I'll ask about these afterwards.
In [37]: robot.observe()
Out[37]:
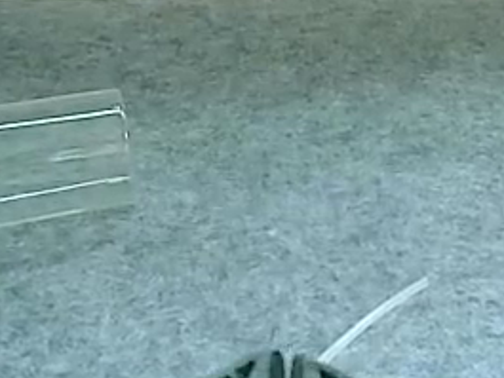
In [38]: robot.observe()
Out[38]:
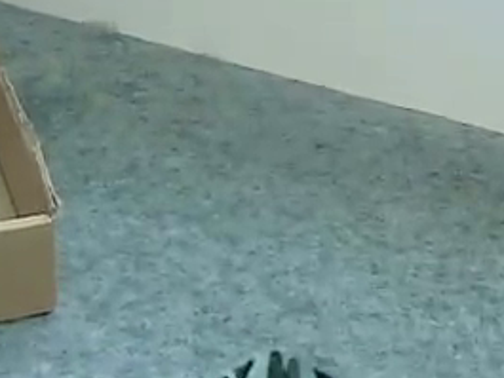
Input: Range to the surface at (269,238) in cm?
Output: 35.6 centimeters or so.
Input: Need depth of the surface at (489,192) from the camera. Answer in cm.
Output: Maybe 40.0 centimeters.
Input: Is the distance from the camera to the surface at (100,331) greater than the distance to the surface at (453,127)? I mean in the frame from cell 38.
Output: no
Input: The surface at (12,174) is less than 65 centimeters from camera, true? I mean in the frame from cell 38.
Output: yes
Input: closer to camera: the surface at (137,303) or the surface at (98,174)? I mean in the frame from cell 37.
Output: That would be the surface at (137,303).
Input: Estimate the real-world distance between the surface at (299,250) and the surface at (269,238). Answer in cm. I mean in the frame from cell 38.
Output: Around 1.4 centimeters, point to point.
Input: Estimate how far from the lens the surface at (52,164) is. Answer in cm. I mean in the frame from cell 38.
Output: Somewhere near 38.9 centimeters.
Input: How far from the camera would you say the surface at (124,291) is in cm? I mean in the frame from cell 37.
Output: I'd say 28.3 centimeters.
